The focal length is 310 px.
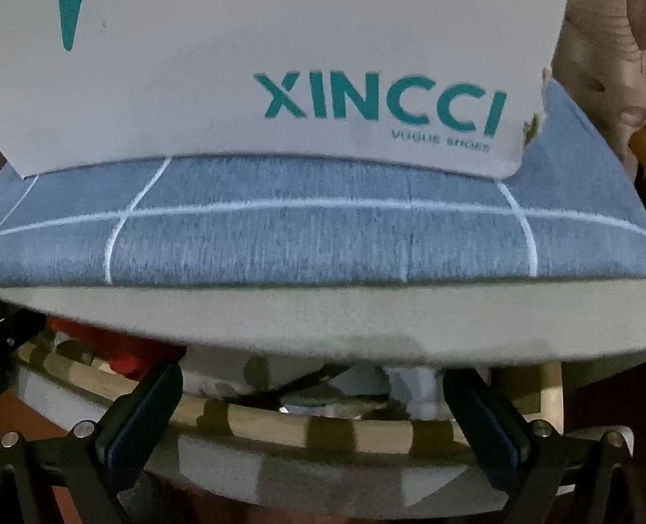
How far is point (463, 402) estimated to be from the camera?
0.092m

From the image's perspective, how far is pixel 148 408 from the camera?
8.0cm

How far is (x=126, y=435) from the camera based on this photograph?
2.47 inches

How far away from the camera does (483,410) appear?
79 millimetres

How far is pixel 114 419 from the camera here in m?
0.066

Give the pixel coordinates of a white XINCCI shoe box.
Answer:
(265, 57)

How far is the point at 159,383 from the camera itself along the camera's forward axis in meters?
0.091

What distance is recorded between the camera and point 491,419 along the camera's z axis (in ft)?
0.243

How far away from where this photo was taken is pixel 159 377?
0.093 metres

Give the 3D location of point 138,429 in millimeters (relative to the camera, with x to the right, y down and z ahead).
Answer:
(-54, 50, 70)

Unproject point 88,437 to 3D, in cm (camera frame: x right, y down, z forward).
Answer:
(-6.2, 4.7, 5.5)

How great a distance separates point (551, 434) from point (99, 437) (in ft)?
0.406
